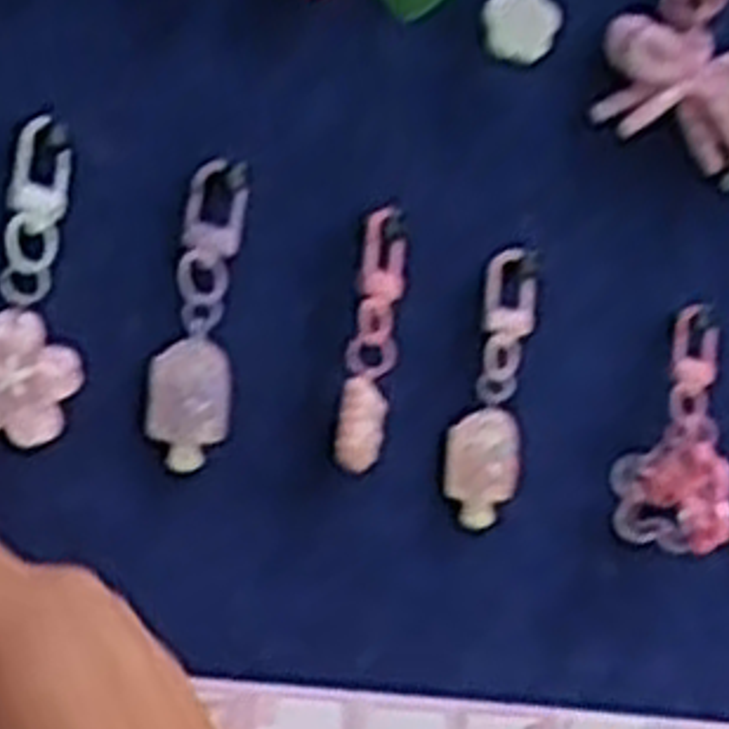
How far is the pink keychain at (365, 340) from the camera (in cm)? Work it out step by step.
Endpoints: (391, 205), (353, 475)
Real span ≈ 6.4 cm
Span in pixels = √((391 − 353)² + (475 − 205)²) = 273 px
Focal length ≈ 1720 px
Distance from the camera = focal length × real span / span in pixels = 1720 × 6.4 / 273 = 40.3 cm
